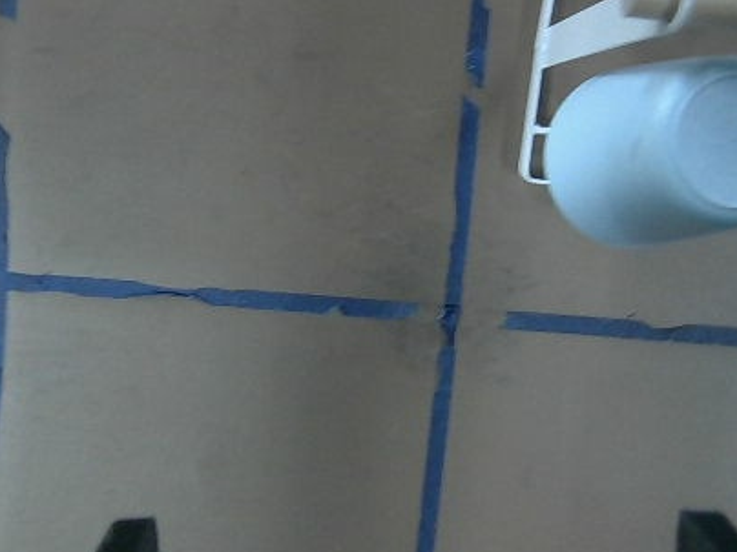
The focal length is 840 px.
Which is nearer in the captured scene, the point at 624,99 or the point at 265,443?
the point at 624,99

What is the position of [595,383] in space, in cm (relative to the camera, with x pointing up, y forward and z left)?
(-5.7, 45.7, -12.1)

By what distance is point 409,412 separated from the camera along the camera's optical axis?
458 mm

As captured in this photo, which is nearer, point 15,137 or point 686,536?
point 686,536

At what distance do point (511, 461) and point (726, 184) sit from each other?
0.231 metres

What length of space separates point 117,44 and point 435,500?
293 mm

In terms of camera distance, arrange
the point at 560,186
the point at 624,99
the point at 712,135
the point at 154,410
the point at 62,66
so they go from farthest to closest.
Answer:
the point at 154,410
the point at 62,66
the point at 560,186
the point at 624,99
the point at 712,135

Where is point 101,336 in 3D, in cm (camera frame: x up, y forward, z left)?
(-3.2, 44.7, 14.1)

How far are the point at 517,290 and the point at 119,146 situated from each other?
220 millimetres

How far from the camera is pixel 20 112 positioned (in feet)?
1.396

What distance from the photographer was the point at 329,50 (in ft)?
1.389

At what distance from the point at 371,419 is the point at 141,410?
0.403 feet

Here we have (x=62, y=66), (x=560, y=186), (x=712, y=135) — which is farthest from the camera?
(x=62, y=66)

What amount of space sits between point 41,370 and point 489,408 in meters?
0.240

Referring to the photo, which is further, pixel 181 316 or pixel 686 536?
pixel 181 316

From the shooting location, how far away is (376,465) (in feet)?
1.518

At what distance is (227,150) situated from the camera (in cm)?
43.1

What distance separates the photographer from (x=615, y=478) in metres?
0.466

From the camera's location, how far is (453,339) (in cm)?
45.1

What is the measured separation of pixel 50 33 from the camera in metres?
0.419

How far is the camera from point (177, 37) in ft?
1.380

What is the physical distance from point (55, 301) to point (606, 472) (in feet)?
1.012

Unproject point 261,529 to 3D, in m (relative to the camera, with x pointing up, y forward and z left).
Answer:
(-0.138, 0.468, 0.058)
